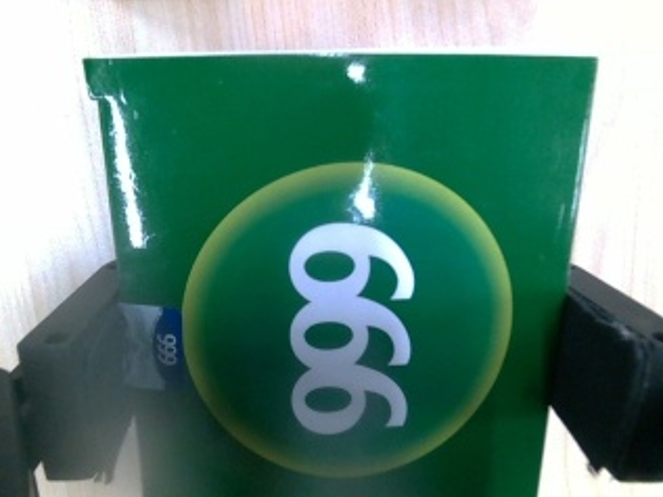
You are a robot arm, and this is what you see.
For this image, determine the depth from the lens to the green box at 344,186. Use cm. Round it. Seen from the camera, the green box at 344,186 lies at a depth of 7 centimetres.
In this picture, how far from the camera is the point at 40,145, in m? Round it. Relative to the camera, the point at 40,145 sits at a depth of 0.15 metres.
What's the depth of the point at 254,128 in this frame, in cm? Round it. The range from the camera to the point at 254,128 is 7 centimetres.
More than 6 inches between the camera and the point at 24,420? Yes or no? no
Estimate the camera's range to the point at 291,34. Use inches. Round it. From where the picture was taken, the point at 291,34 is about 6 inches away.
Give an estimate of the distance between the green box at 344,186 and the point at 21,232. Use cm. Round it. From the green box at 344,186 to the point at 21,232 it is 14 centimetres.
